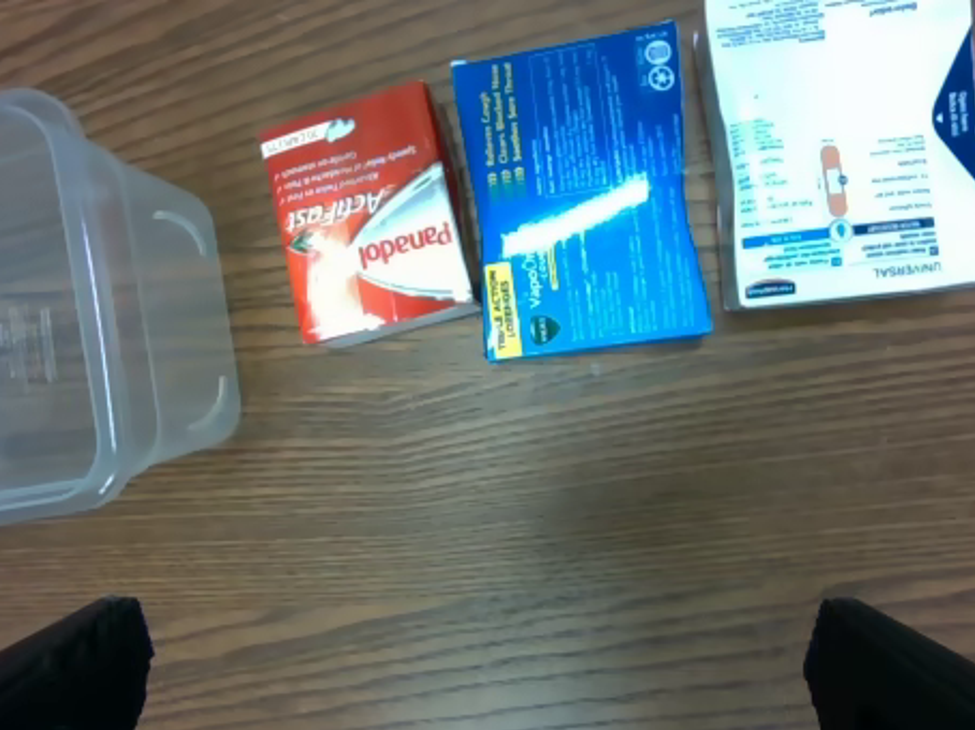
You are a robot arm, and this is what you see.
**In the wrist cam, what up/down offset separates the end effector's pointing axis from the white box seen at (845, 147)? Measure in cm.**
Around 4.8 cm up, I think.

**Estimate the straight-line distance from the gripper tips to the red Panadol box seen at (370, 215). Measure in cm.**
The red Panadol box seen at (370, 215) is 20.1 cm away.

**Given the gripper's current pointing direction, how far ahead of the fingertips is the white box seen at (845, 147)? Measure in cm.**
Around 16.7 cm to go.

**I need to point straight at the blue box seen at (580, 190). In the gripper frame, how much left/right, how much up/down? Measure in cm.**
Aligning the claw with the blue box seen at (580, 190) in gripper coordinates takes 3.9 cm to the right and 3.1 cm up.

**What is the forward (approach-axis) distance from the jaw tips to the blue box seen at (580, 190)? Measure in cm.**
The blue box seen at (580, 190): 18.3 cm.

